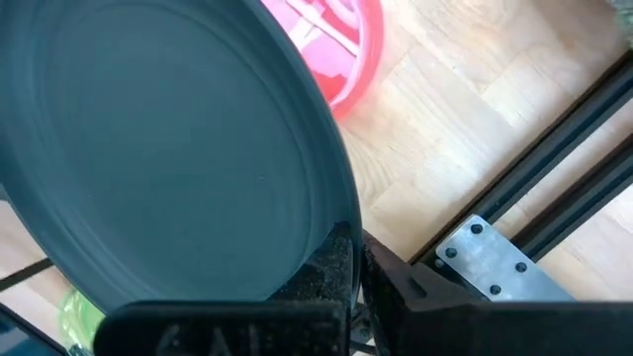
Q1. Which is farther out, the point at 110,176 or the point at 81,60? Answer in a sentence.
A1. The more distant is the point at 110,176.

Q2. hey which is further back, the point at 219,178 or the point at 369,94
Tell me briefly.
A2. Looks like the point at 369,94.

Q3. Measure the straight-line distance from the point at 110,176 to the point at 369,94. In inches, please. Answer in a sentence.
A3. They're about 8 in apart.

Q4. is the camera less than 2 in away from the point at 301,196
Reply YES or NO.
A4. NO.

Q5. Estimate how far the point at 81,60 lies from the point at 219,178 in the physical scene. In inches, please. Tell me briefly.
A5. Best guess: 3 in.

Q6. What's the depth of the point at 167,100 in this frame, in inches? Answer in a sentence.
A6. That's 5 in.

